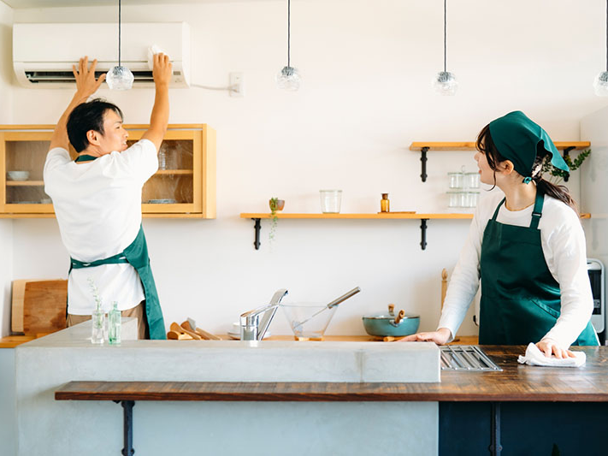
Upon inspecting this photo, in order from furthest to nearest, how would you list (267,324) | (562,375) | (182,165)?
(182,165), (267,324), (562,375)

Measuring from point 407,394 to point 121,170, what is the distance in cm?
154

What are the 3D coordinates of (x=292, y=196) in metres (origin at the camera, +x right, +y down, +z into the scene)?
(-0.07, -0.19, 3.64)

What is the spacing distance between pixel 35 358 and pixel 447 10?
9.74ft

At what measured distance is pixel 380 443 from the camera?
1.60 metres

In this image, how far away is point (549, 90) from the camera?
11.6ft

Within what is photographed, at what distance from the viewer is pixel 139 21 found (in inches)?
144

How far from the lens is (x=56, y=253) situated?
3718 mm

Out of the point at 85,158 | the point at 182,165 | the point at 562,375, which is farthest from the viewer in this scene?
the point at 182,165

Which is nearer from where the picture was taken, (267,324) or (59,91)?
(267,324)

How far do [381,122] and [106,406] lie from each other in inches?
96.7

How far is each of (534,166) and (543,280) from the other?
415 mm

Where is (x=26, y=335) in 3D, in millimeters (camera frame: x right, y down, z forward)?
(-1561, 607, 3460)

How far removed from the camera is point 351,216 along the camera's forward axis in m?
3.40

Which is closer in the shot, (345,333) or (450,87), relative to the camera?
(450,87)

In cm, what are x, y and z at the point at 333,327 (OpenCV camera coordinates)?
(17, 59, 361)

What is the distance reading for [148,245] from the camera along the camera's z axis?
370 centimetres

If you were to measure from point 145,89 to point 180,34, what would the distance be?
435mm

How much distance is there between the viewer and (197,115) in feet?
12.0

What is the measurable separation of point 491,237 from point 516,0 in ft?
6.30

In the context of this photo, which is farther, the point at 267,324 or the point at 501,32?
the point at 501,32

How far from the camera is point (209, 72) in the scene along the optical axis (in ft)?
12.0

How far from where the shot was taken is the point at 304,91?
363 centimetres
